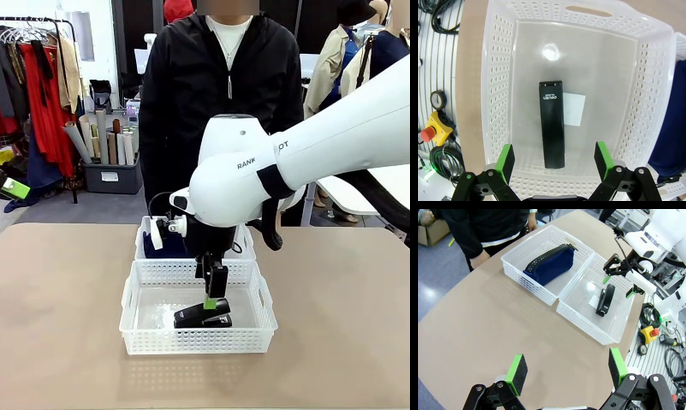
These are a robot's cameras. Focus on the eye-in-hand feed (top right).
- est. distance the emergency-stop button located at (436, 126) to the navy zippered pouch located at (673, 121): 0.546 m.
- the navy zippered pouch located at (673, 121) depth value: 0.197 m.
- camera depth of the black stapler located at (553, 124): 0.190 m.
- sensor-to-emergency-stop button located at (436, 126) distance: 0.334 m.
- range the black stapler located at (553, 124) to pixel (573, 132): 0.064 m.
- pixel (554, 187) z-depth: 0.242 m.
